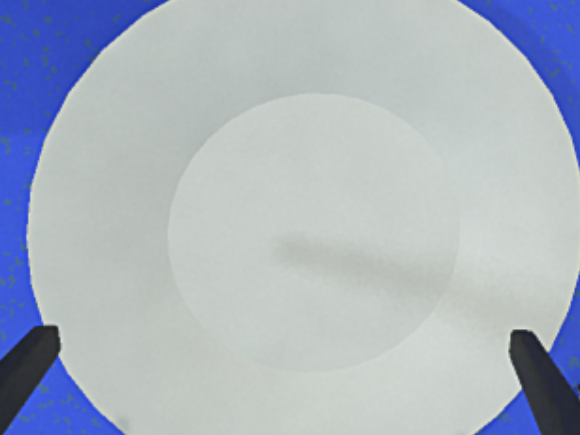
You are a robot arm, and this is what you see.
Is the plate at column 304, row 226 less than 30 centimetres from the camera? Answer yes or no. Yes.
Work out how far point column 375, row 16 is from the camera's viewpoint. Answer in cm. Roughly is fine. 16
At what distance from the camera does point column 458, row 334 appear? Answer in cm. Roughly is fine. 20
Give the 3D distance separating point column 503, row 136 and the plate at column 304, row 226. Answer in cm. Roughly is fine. 6
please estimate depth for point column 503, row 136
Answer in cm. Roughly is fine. 18
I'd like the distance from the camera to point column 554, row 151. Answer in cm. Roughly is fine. 17
